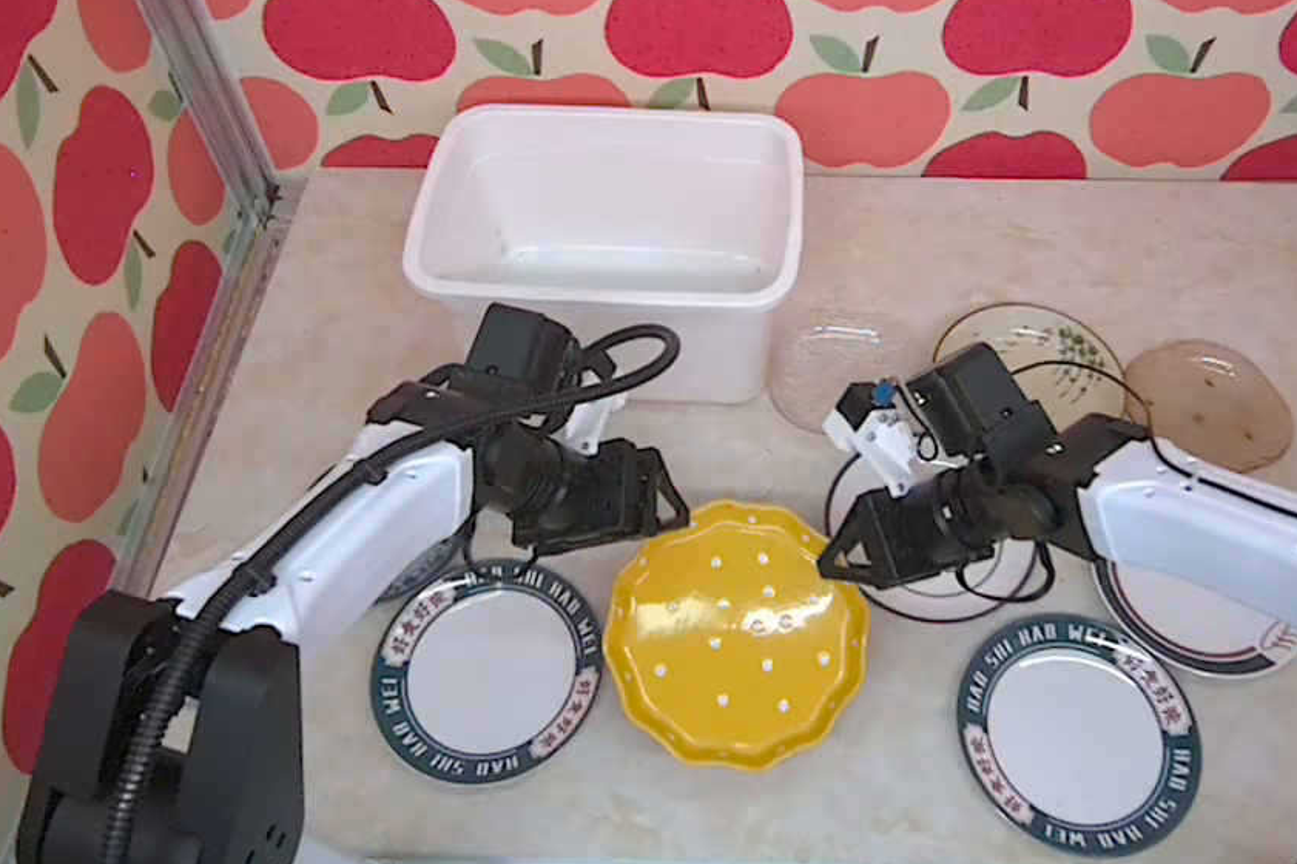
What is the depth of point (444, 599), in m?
0.917
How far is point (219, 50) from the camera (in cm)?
113.0
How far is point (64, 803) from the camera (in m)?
0.452
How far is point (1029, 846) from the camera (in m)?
0.810
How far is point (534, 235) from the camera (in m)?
1.156
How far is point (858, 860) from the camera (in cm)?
80.7
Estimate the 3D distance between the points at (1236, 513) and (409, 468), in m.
0.424
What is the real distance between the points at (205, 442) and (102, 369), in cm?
13.7
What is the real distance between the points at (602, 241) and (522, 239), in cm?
8.2
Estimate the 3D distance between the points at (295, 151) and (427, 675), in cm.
61.3
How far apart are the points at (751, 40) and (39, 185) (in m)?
0.642
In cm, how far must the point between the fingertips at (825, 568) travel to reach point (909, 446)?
12.5
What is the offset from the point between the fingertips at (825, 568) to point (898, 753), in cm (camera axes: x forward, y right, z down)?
-1.5, 5.4, 13.7
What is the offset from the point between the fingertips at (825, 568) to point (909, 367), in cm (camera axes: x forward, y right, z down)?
20.4, 9.5, -14.1
